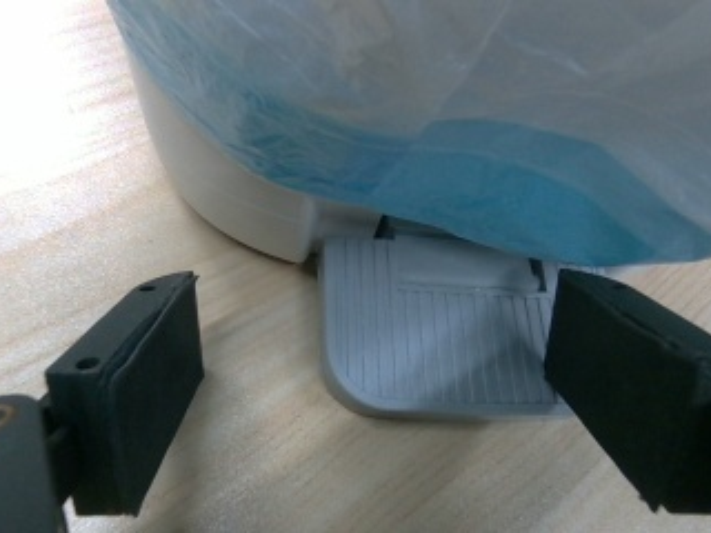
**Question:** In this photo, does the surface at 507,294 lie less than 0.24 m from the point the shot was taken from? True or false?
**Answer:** True.

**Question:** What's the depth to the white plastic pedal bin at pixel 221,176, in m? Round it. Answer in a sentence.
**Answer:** Along the camera's viewing axis, the white plastic pedal bin at pixel 221,176 is 0.09 m out.

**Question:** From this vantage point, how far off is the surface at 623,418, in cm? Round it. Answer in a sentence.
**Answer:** The camera sees the surface at 623,418 at a depth of 8 cm.

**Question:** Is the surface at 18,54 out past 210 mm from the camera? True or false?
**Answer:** False.

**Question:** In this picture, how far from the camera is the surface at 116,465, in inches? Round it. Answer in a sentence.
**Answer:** The surface at 116,465 appears at a camera distance of 2 in.

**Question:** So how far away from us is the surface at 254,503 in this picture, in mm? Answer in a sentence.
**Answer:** In this image, the depth of the surface at 254,503 is roughly 93 mm.

